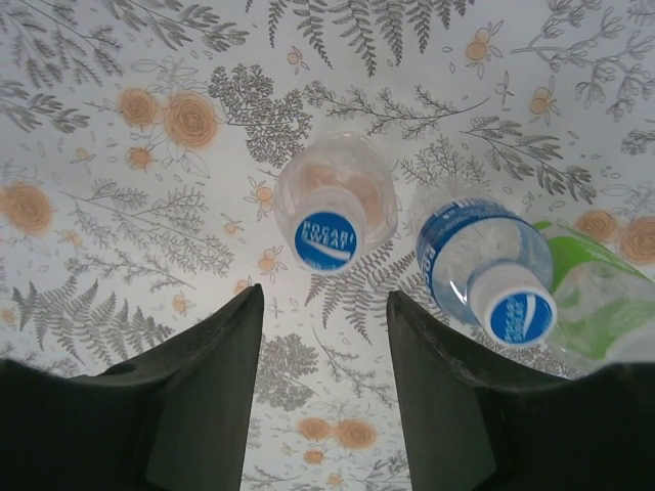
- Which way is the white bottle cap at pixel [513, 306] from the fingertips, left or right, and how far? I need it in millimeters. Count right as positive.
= 76
